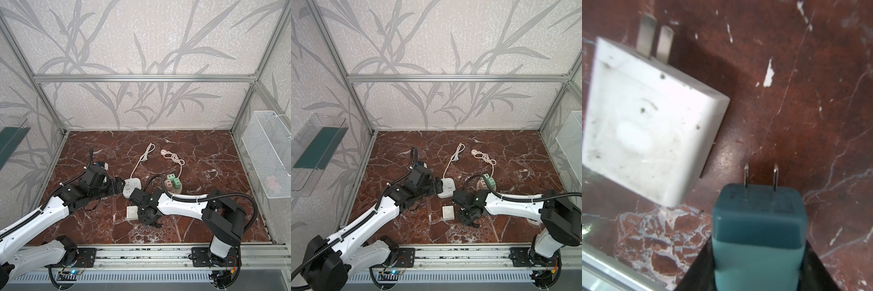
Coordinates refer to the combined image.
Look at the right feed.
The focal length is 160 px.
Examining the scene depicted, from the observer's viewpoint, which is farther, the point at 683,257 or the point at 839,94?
the point at 683,257

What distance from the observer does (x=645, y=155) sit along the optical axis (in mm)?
82

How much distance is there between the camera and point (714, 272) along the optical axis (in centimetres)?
7.8

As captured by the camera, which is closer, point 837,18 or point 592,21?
point 837,18

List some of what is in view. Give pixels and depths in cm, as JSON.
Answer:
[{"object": "teal two-prong plug", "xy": [758, 227], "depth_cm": 6.5}]

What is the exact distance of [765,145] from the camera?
98 mm

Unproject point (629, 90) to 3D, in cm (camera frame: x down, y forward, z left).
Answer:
(-2.1, 7.5, 3.9)

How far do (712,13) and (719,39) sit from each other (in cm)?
1.2

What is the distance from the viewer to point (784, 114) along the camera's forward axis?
9.0 cm

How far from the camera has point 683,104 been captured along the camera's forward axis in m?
0.071

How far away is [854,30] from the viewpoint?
0.072 m

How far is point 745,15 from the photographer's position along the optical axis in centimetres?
8.4

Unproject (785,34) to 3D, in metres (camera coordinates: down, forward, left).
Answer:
(-0.053, 0.081, -0.030)

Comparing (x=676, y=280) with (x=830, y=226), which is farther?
(x=676, y=280)

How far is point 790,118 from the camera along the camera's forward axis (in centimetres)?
9.0

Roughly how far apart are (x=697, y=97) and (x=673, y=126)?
16mm

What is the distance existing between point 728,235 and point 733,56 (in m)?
0.084
